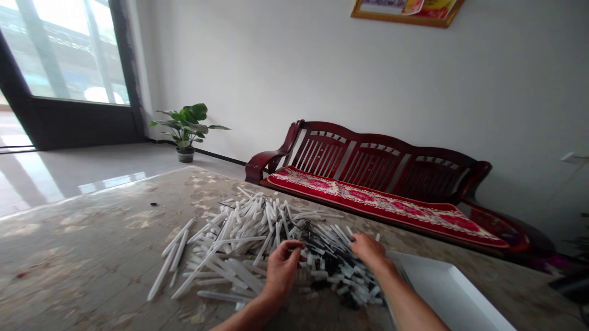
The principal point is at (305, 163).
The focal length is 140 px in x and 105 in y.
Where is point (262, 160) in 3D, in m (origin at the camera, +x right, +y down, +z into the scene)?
(-0.287, -0.029, 0.966)

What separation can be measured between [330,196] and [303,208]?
40.0 centimetres

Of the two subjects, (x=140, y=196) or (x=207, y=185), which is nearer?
(x=140, y=196)

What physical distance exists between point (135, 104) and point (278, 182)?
2245 mm

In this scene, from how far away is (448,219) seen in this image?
44.27 inches

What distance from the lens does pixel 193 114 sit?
1479 millimetres

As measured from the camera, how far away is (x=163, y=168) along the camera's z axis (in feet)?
5.659

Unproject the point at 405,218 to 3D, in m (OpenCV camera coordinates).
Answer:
(0.644, 0.473, 0.938)

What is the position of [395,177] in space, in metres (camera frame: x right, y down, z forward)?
(0.839, 0.179, 1.354)

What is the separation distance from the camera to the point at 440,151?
129.3 centimetres

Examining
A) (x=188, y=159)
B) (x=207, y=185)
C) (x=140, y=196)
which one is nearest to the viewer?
(x=140, y=196)

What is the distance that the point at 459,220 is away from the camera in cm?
111.7

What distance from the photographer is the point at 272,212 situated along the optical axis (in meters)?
0.482

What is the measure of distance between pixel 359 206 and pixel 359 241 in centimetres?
57.0

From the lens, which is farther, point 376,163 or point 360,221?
point 376,163

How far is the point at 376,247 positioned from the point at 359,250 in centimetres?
4.5

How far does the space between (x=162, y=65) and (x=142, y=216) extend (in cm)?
225.8

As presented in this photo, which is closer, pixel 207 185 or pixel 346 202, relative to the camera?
pixel 207 185

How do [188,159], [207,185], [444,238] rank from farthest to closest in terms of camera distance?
[188,159], [444,238], [207,185]

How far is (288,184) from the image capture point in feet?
3.274

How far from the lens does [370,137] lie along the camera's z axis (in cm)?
134.8

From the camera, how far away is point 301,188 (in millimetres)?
983

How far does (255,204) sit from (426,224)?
1.089 meters
